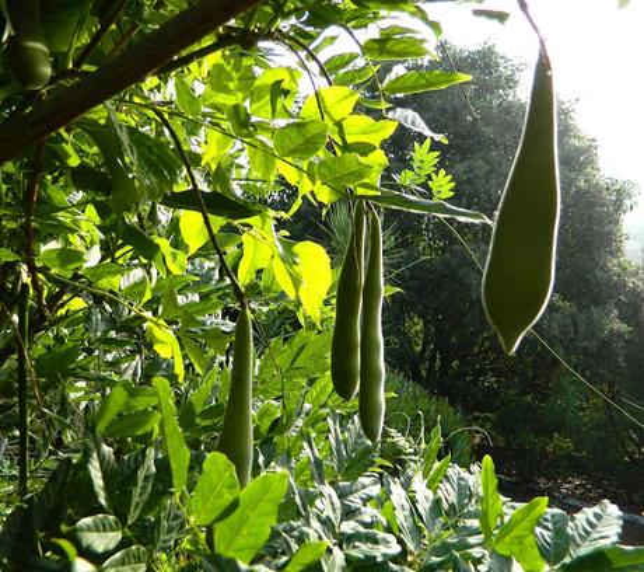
The hanging branch at 203,209 further away than the long green seed pod at 525,222? Answer in JSON.
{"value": true}
i need the depth for the green leaf at 424,206
Give it in millimetres. Answer in JSON.
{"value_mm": 611}
how far away is the thin twig at 21,390 from the camera in this shot
Give it in millimetres. Answer in JSON.
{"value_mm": 814}
